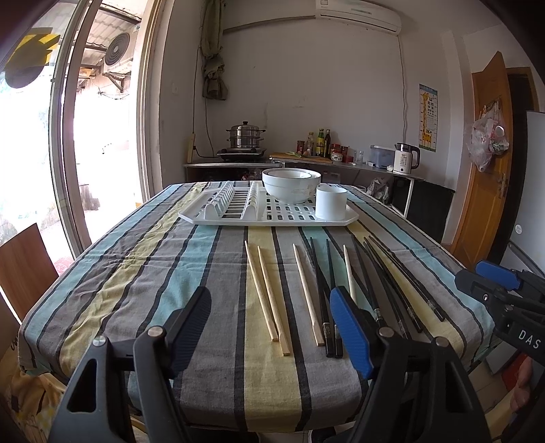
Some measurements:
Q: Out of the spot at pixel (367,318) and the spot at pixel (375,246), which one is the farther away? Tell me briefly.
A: The spot at pixel (375,246) is the more distant one.
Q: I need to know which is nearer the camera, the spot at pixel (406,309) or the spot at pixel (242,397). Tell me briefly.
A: That's the spot at pixel (242,397).
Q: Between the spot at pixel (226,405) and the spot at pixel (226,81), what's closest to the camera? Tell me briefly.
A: The spot at pixel (226,405) is the nearer one.
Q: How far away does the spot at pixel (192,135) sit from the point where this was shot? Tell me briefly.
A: About 53.5 inches.
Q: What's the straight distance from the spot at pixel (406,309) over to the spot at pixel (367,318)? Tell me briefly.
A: approx 7.3 inches
